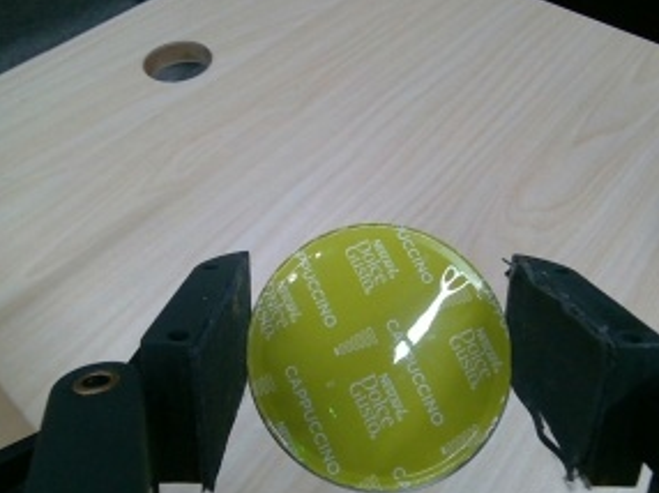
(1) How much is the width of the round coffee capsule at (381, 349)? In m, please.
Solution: 0.049m.
